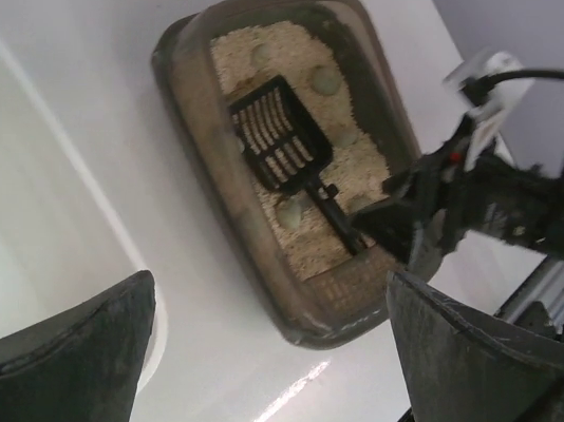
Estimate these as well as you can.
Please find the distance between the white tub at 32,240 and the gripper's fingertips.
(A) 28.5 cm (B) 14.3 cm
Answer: (A) 28.5 cm
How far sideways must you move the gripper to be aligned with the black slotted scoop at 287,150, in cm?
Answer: right by 1.8 cm
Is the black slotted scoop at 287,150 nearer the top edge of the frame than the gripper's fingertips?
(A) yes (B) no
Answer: (A) yes
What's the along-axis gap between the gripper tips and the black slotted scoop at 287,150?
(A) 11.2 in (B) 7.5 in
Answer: (A) 11.2 in
